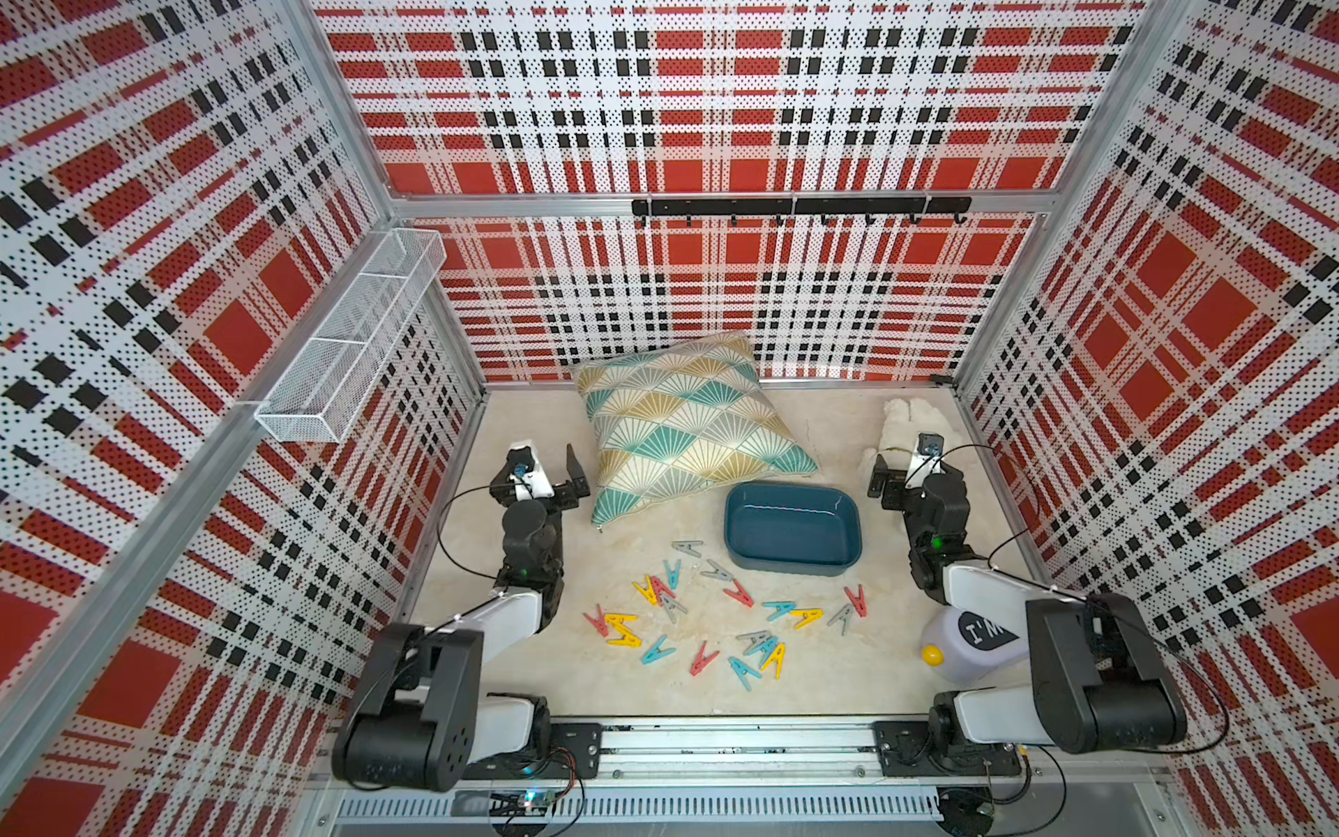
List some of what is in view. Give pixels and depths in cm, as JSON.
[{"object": "teal yellow patterned pillow", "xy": [678, 420], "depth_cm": 95.9}, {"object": "white wire mesh shelf", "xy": [351, 347], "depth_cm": 76.6}]
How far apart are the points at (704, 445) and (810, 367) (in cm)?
47.6
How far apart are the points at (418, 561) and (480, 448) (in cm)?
26.0
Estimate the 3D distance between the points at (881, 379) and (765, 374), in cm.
28.8
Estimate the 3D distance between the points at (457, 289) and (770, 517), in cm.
80.5
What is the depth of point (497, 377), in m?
1.29
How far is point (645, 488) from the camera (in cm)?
92.2
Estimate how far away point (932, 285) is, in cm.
108.5
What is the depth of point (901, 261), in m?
1.04
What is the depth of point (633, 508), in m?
0.92
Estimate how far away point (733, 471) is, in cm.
94.8
